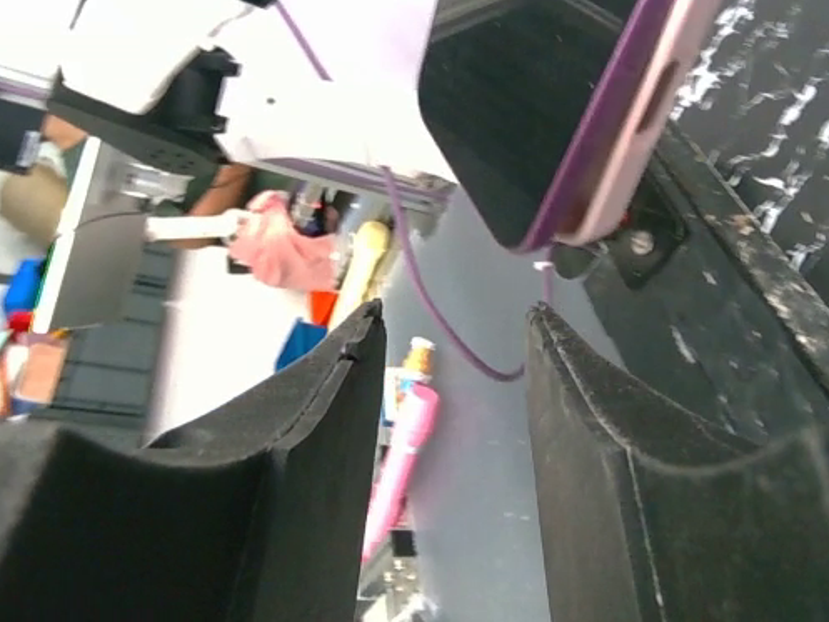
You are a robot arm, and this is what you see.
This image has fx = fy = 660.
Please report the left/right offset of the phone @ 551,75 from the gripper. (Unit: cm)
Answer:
2.1 cm to the right
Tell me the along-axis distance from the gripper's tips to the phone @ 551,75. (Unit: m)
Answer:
0.033 m
